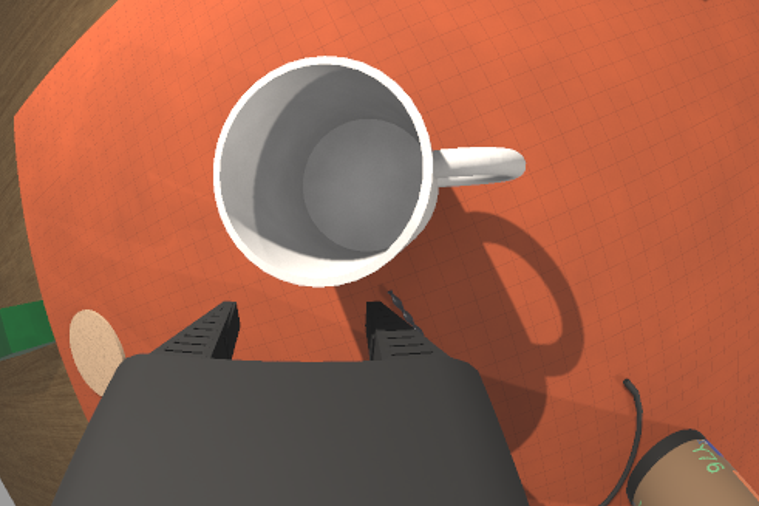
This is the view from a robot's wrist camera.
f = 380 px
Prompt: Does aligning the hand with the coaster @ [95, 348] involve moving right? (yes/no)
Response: no

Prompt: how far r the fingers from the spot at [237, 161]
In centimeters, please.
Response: Close to 6.7 centimeters.

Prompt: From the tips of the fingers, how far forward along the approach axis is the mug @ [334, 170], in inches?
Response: Approximately 3.0 inches.

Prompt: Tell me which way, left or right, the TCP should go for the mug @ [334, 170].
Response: For the mug @ [334, 170], it's right.

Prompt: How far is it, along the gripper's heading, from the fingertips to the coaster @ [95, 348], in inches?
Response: Looks like 3.4 inches.

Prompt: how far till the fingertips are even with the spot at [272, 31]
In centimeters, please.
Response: 13.0 centimeters or so.

